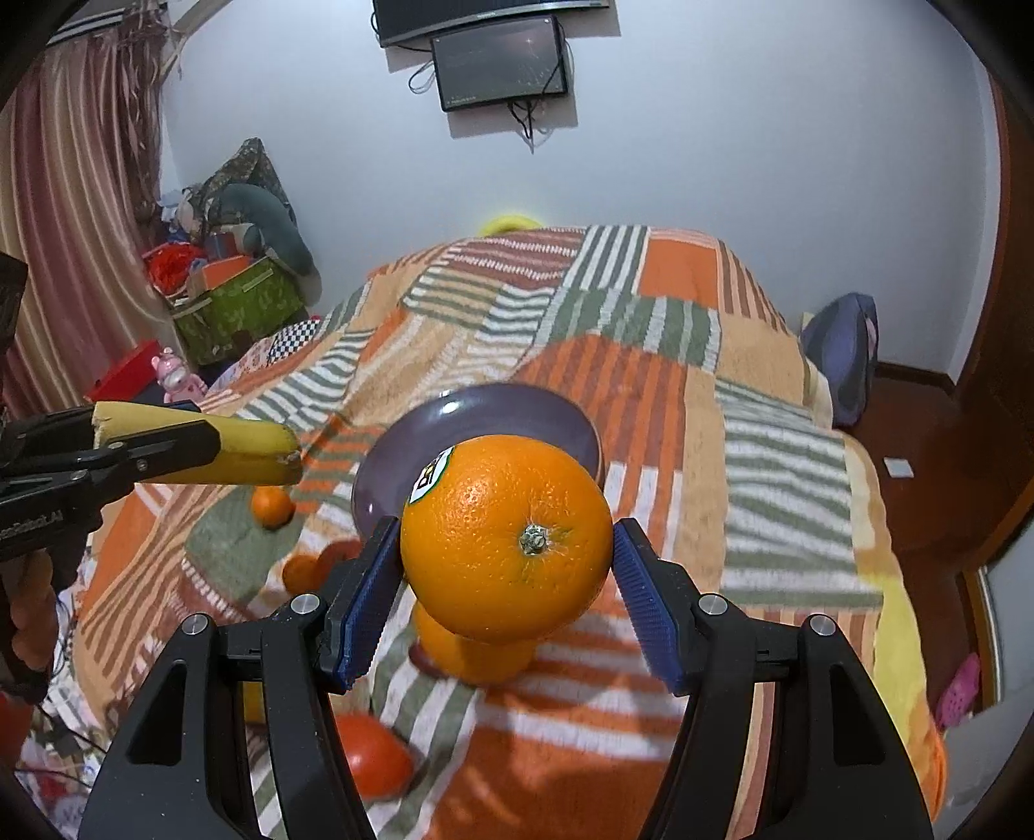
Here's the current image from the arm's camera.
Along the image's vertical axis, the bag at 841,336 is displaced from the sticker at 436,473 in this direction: up.
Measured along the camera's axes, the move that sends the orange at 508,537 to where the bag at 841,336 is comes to 105.8 centimeters to the right, 31.6 centimeters up and 81.1 centimeters forward.
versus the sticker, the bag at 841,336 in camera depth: farther
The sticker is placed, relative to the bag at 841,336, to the left in this shot.
